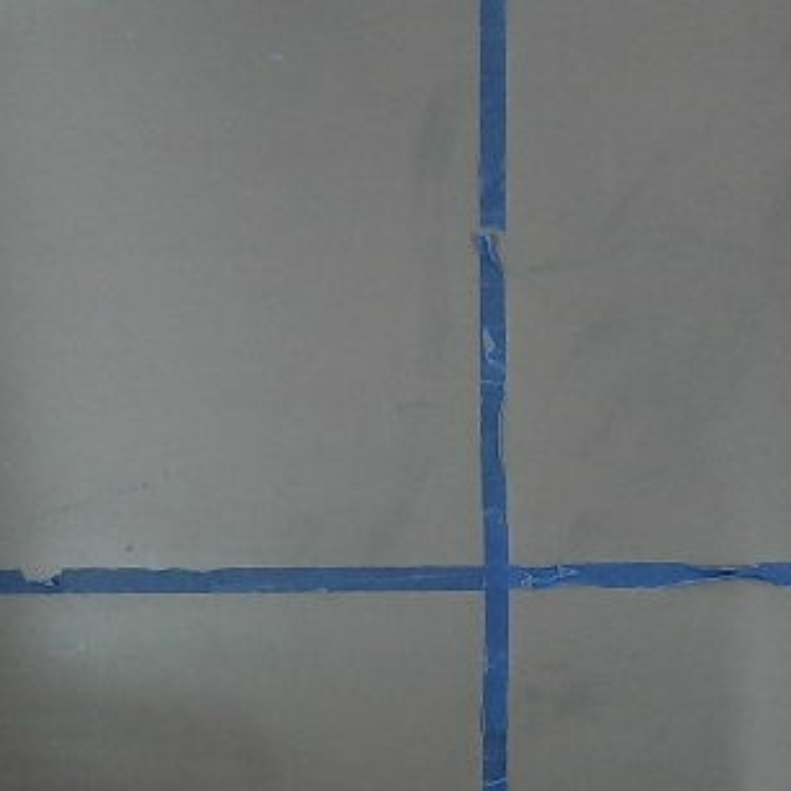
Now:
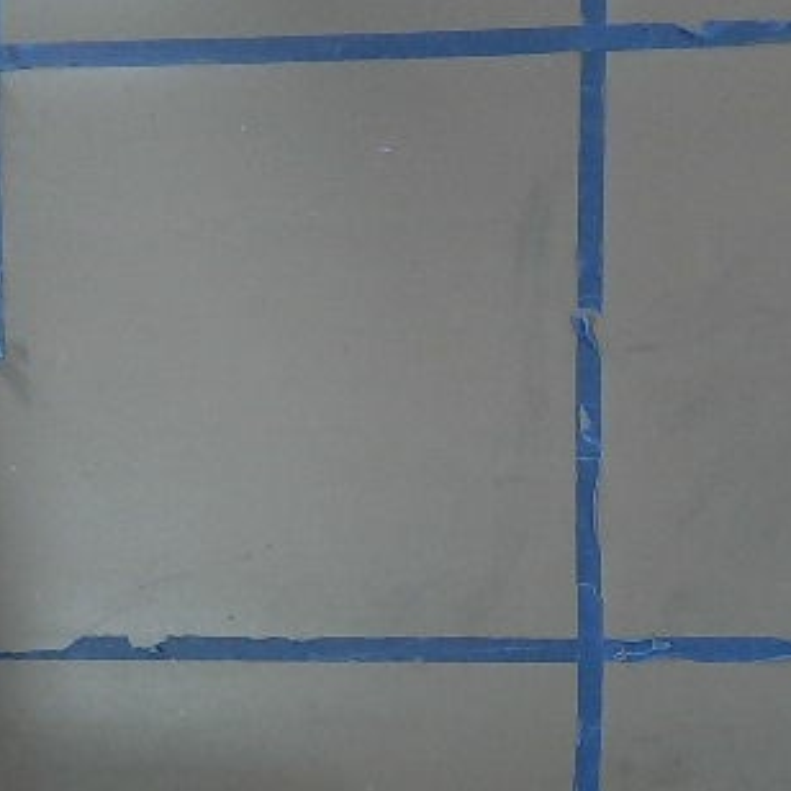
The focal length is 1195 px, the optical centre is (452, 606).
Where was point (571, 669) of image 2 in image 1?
[477, 597]
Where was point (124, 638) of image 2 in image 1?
[19, 571]
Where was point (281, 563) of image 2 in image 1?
[179, 492]
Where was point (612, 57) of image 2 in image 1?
out of view
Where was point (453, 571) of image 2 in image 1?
[356, 499]
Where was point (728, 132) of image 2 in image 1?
[631, 44]
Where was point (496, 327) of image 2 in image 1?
[397, 246]
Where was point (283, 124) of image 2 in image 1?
[171, 31]
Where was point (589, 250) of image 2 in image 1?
[491, 166]
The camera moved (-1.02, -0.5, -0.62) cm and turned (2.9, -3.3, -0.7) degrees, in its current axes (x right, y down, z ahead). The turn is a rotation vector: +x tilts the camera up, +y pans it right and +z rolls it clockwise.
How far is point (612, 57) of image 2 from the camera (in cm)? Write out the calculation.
Match in image 1: out of view, so can't triangulate
Depth by eye ≈ 46.2 cm
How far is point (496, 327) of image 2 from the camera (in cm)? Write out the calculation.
Match in image 1: (397, 246)
Lens distortion: small
Without the rotation = (397, 246) rotated by (-2.9, 3.3, 0.7) degrees = (470, 311)
Shift in x = 470 - 496 = -26 px
Pixels from centre = 470 - 452 = 18 px
Depth = (focal length * move right - pixels from centre * move ahead) / shift = (1195 * (-1.02) - 18 * (-0.62)) / (-26) = (-1218.9 - (-11.16)) / (-26) = -1207.74 / (-26) = 46.5 cm
